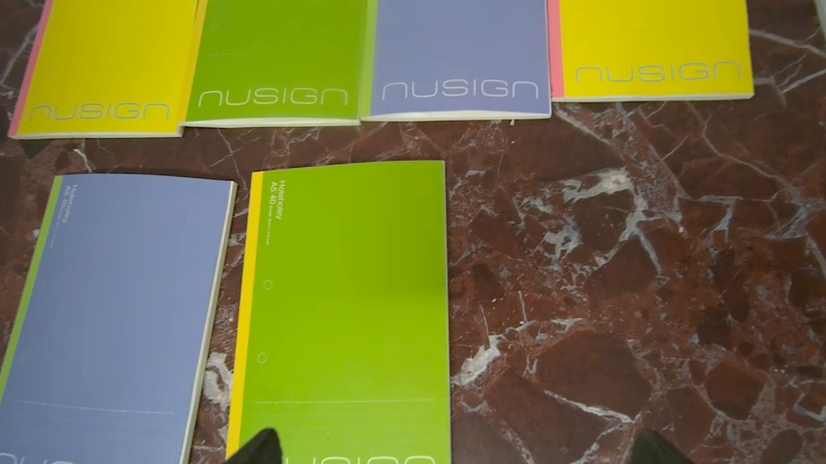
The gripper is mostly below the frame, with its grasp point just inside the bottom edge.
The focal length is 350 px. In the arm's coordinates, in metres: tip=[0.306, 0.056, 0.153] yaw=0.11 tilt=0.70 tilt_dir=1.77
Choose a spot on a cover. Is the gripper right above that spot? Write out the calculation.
Cover: at (87, 435)
Spot straight below the gripper: (472, 376)
Offset right in the image ≈ -0.264 m
Offset up in the image ≈ -0.040 m
Image right, in the arm's axes = (cos(yaw), sin(yaw)) = (cos(0.11), sin(0.11)) = (0.994, 0.110)
Image up, in the arm's axes = (-sin(yaw), cos(yaw)) = (-0.110, 0.994)
Move = offset right * image right + offset up * image up = -0.264 * (0.994, 0.110) + (-0.040) * (-0.110, 0.994) = (-0.258, -0.069) m
Goal = tip + move = (0.306, 0.056) + (-0.258, -0.069) = (0.048, -0.013) m
Distance to move = sqrt((-0.258)^2 + (-0.069)^2) = 0.267 m
Lined up (within 0.02 m)? 0.267 >= 0.02, so no
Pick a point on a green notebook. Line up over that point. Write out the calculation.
Green notebook: at (342, 341)
Spot straight below the gripper: (472, 376)
Offset right in the image ≈ -0.089 m
Offset up in the image ≈ 0.021 m
Image right, in the arm's axes = (cos(yaw), sin(yaw)) = (cos(0.11), sin(0.11)) = (0.994, 0.110)
Image up, in the arm's axes = (-sin(yaw), cos(yaw)) = (-0.110, 0.994)
Move = offset right * image right + offset up * image up = -0.089 * (0.994, 0.110) + 0.021 * (-0.110, 0.994) = (-0.091, 0.011) m
Goal = tip + move = (0.306, 0.056) + (-0.091, 0.011) = (0.215, 0.067) m
Distance to move = sqrt((-0.091)^2 + 0.011^2) = 0.092 m
Lined up already (within 0.02 m)? 0.092 >= 0.02, so no
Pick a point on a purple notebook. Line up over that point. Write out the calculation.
Purple notebook: at (461, 63)
Spot straight below the gripper: (472, 376)
Offset right in the image ≈ -0.009 m
Offset up in the image ≈ 0.219 m
Image right, in the arm's axes = (cos(yaw), sin(yaw)) = (cos(0.11), sin(0.11)) = (0.994, 0.110)
Image up, in the arm's axes = (-sin(yaw), cos(yaw)) = (-0.110, 0.994)
Move = offset right * image right + offset up * image up = -0.009 * (0.994, 0.110) + 0.219 * (-0.110, 0.994) = (-0.033, 0.217) m
Goal = tip + move = (0.306, 0.056) + (-0.033, 0.217) = (0.273, 0.273) m
Distance to move = sqrt((-0.033)^2 + 0.217^2) = 0.219 m
Lined up already (within 0.02 m)? 0.219 >= 0.02, so no
